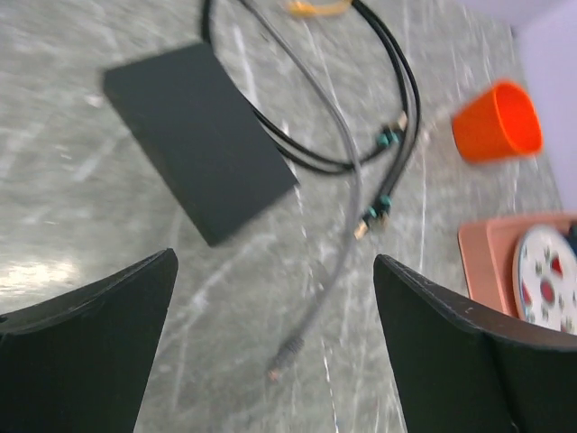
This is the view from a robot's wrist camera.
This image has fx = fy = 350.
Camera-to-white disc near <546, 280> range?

52 cm

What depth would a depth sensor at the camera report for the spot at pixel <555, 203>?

65 cm

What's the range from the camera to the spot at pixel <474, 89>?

59 cm

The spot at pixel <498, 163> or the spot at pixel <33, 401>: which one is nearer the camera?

the spot at pixel <33, 401>

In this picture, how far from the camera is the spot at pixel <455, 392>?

8 cm

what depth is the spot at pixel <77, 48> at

28 cm

